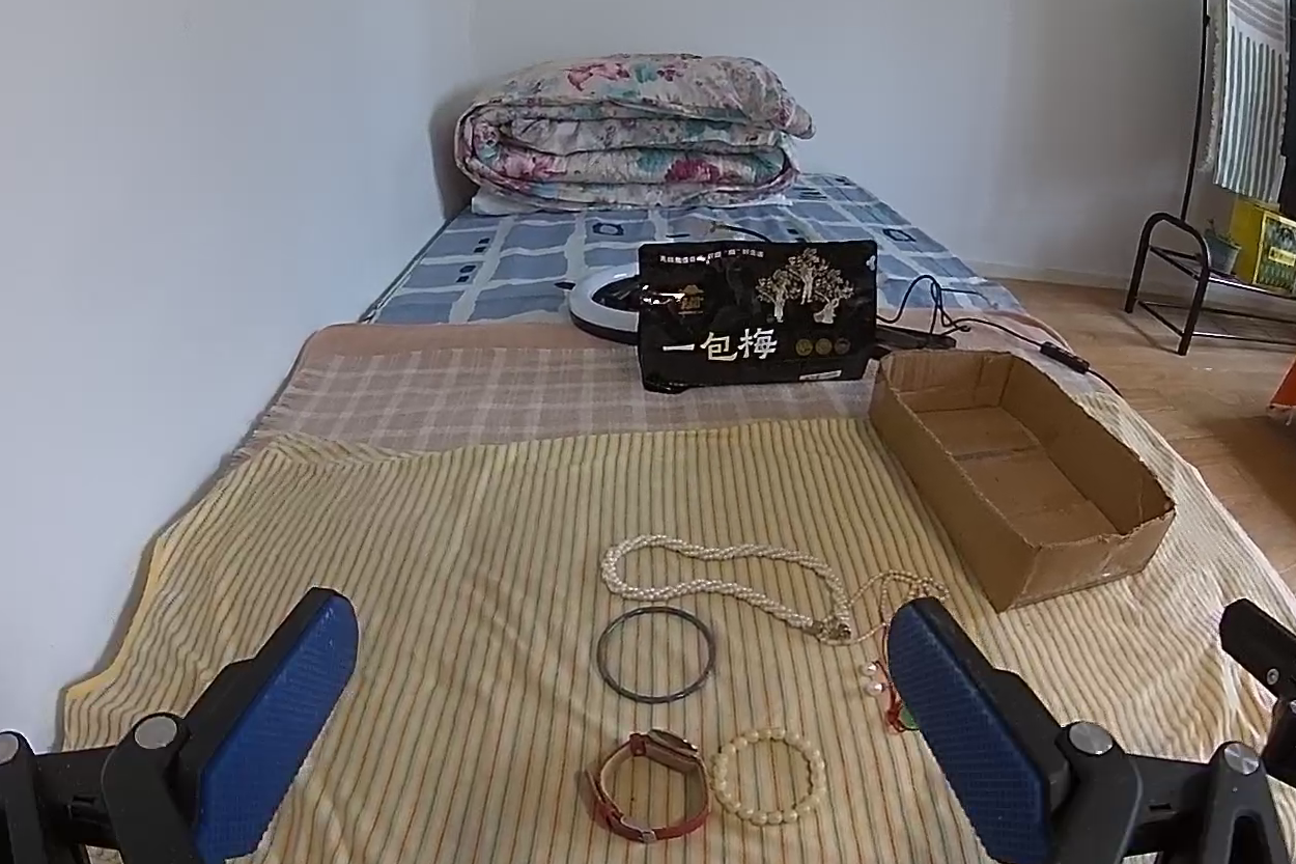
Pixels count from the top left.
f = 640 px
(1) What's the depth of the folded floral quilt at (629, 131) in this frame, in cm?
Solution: The camera is 122.2 centimetres from the folded floral quilt at (629, 131).
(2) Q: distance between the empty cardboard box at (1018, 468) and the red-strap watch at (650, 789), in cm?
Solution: That's roughly 41.3 centimetres.
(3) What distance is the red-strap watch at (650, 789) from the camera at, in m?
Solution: Depth: 0.288 metres.
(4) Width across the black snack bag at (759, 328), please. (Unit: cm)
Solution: Maybe 13.9 centimetres.
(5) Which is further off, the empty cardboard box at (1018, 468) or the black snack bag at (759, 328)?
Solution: The black snack bag is the farther one.
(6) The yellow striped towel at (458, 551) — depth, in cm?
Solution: It's about 43.6 centimetres away.
